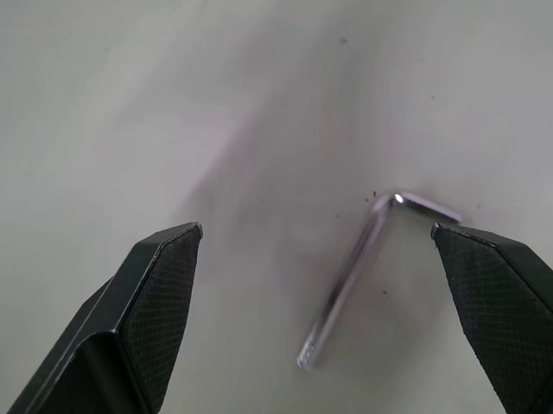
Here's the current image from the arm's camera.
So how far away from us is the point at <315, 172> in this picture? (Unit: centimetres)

12.7 centimetres.

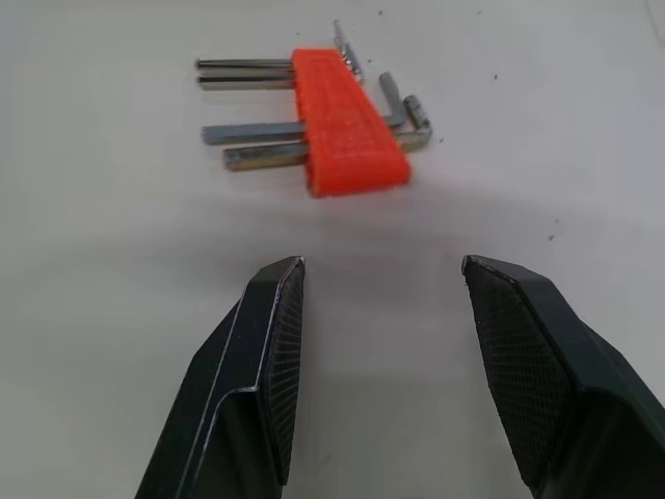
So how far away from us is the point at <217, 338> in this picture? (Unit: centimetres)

6.7 centimetres.

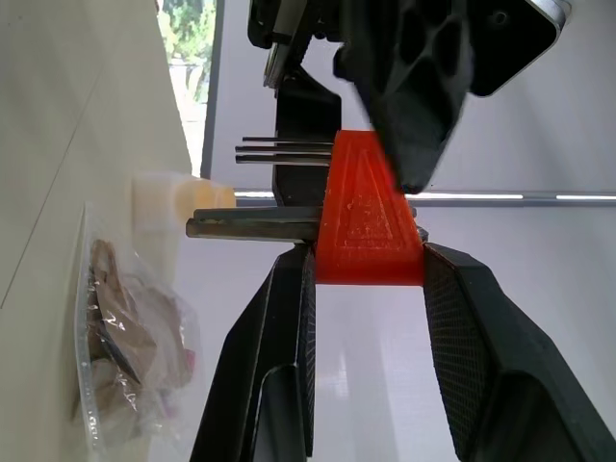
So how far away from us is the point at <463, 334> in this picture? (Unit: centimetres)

6.8 centimetres.

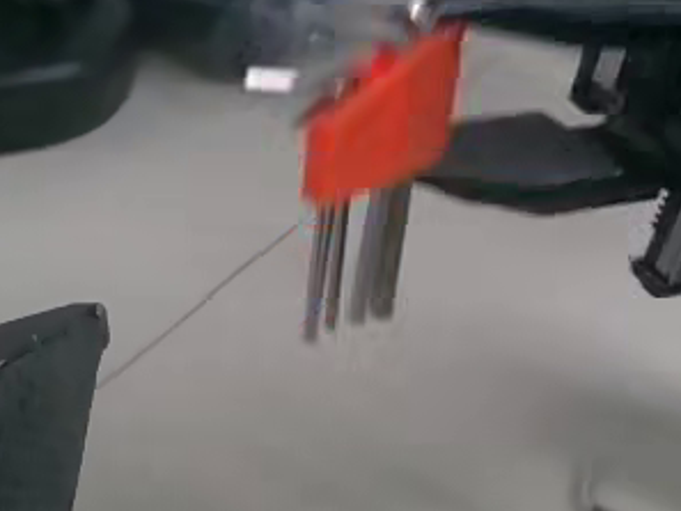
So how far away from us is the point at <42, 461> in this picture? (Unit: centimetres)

8.1 centimetres.

